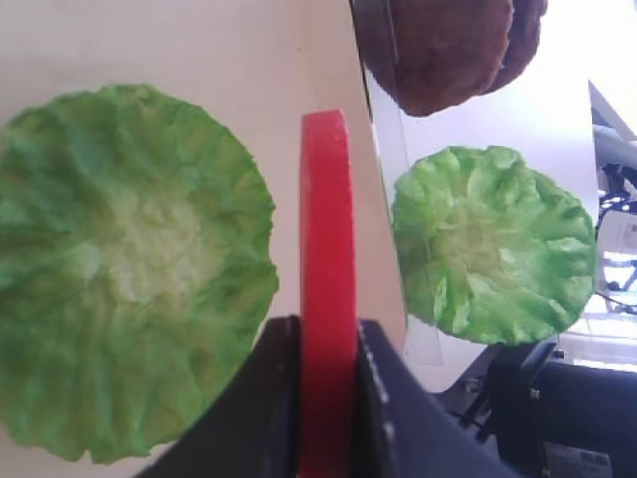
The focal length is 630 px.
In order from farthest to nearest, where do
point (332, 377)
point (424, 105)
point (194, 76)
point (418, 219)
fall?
point (418, 219)
point (424, 105)
point (194, 76)
point (332, 377)

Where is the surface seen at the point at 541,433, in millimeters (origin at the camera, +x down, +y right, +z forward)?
(154, 177, 512)

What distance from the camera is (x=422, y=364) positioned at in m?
0.401

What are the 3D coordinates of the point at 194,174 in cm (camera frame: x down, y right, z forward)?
(-2.3, -4.4, 22.2)

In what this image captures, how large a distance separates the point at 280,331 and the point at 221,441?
0.111ft

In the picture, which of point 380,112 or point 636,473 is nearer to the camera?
point 380,112

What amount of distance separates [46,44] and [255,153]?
10.1 cm

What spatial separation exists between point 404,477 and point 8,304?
0.139 meters

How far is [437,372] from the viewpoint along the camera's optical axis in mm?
414

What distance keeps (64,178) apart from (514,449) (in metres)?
0.452

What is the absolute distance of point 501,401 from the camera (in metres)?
0.518

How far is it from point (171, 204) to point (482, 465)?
163 millimetres

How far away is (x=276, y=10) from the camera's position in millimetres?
286

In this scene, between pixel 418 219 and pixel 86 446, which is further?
pixel 418 219

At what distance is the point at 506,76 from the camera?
0.306 meters

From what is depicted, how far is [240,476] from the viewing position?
0.231 ft

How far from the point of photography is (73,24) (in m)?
0.208

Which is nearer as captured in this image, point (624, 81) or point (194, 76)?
point (194, 76)

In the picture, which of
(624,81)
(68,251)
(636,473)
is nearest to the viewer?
(68,251)

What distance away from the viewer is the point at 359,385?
0.312 feet

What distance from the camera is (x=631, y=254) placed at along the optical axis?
1.247 metres

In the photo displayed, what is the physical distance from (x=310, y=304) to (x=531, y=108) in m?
0.511

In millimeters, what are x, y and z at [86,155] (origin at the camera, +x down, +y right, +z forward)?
(-25, -70, 190)
